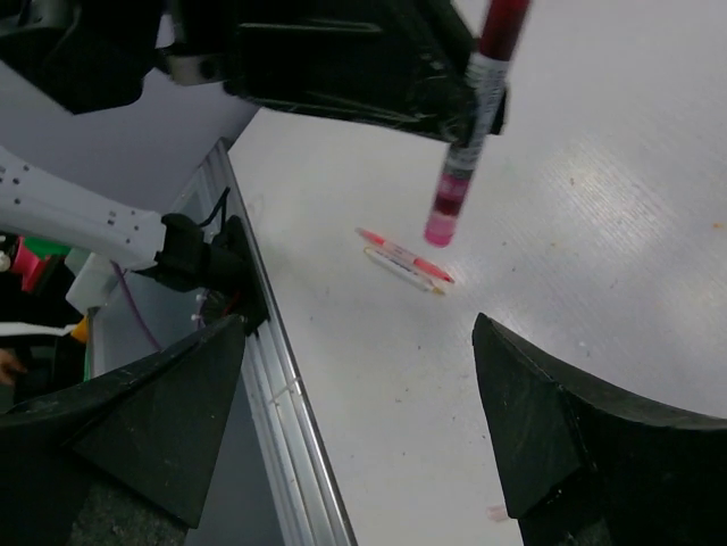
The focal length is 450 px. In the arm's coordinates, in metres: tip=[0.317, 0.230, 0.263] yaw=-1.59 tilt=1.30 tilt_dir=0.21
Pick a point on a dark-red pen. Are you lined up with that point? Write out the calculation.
Dark-red pen: pixel (489, 67)
Going straight down, the gripper lands at: (584, 384)
Error right in the image: about 0.065 m (as if seen from straight overhead; perspective puts the point's pixel left of the landing spot)
Error up in the image: about 0.048 m
Image right, in the arm's axes = (cos(yaw), sin(yaw)) = (cos(-1.59), sin(-1.59)) = (-0.019, -1.000)
Image up, in the arm's axes = (-sin(yaw), cos(yaw)) = (1.000, -0.019)
Move = error right * image right + error up * image up = 0.065 * (-0.019, -1.000) + 0.048 * (1.000, -0.019) = (0.047, -0.066) m
New position = tip + move = (0.317, 0.230) + (0.047, -0.066) = (0.364, 0.164) m
Length of the move = sqrt(0.047^2 + (-0.066)^2) = 0.081 m
Lined up (within 0.02 m)? 0.081 >= 0.02, so no
